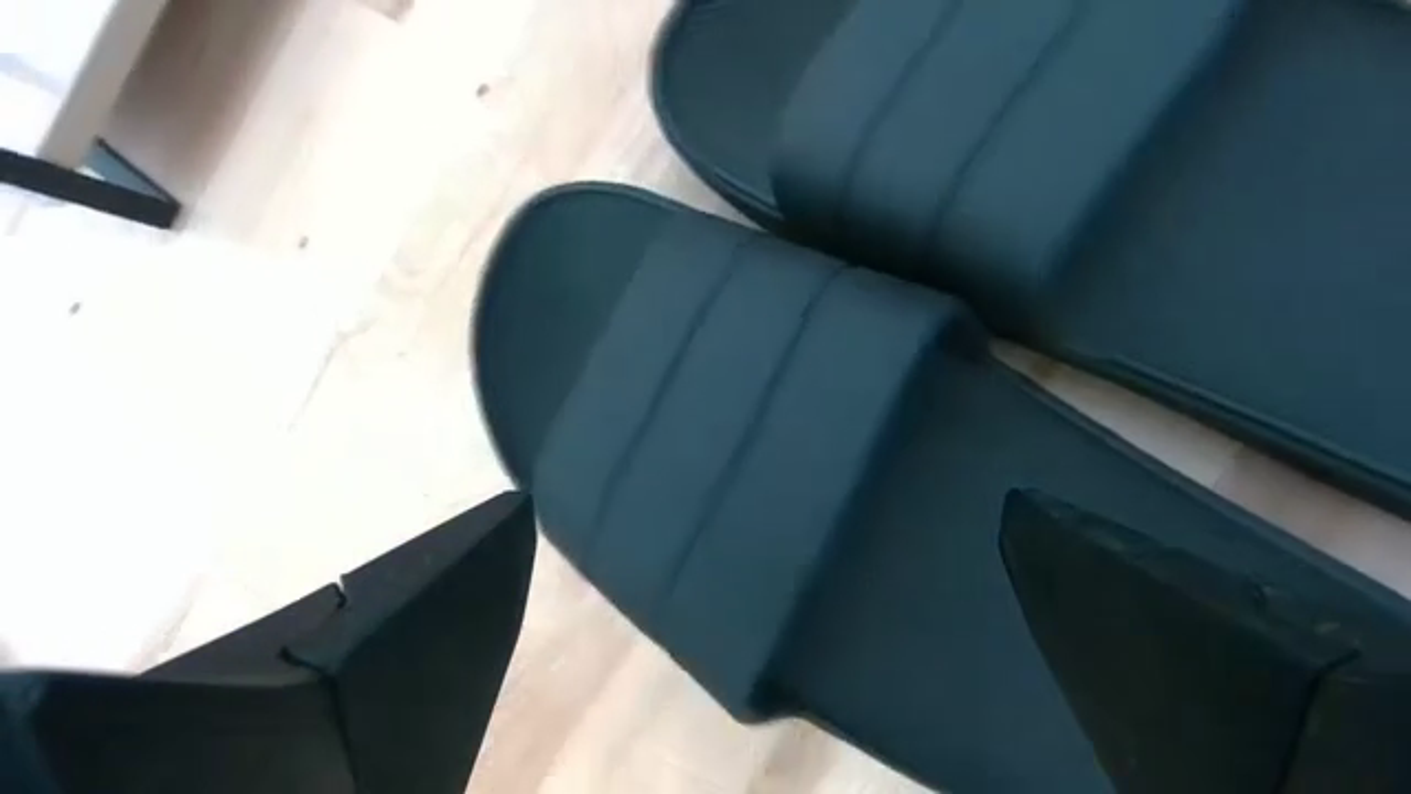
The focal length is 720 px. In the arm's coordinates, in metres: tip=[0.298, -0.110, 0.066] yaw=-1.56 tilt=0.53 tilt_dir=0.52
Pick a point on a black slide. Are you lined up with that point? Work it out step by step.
Black slide: at (1114, 164)
Going straight down, the gripper lands at: (798, 520)
Gap right in the picture ~ 0.055 m
Gap up in the picture ~ 0.058 m
Picture right, in the arm's axes = (cos(yaw), sin(yaw)) = (cos(-1.56), sin(-1.56)) = (0.011, -1.000)
Picture up, in the arm's axes = (-sin(yaw), cos(yaw)) = (1.000, 0.011)
Move = gap right * picture right + gap up * picture up = 0.055 * (0.011, -1.000) + 0.058 * (1.000, 0.011) = (0.059, -0.054) m
Target = tip + move = (0.298, -0.110) + (0.059, -0.054) = (0.357, -0.164) m
Distance to move = sqrt(0.059**2 + (-0.054)**2) = 0.080 m
Lined up (within 0.02 m)? 0.080 >= 0.02, so no
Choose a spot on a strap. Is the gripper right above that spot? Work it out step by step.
Strap: at (717, 442)
Going straight down, the gripper lands at: (798, 520)
Gap right in the picture ~ -0.017 m
Gap up in the picture ~ 0.014 m
Picture right, in the arm's axes = (cos(yaw), sin(yaw)) = (cos(-1.56), sin(-1.56)) = (0.011, -1.000)
Picture up, in the arm's axes = (-sin(yaw), cos(yaw)) = (1.000, 0.011)
Move = gap right * picture right + gap up * picture up = -0.017 * (0.011, -1.000) + 0.014 * (1.000, 0.011) = (0.014, 0.017) m
Target = tip + move = (0.298, -0.110) + (0.014, 0.017) = (0.312, -0.093) m
Distance to move = sqrt(0.014**2 + 0.017**2) = 0.022 m
Lined up (within 0.02 m)? 0.022 >= 0.02, so no
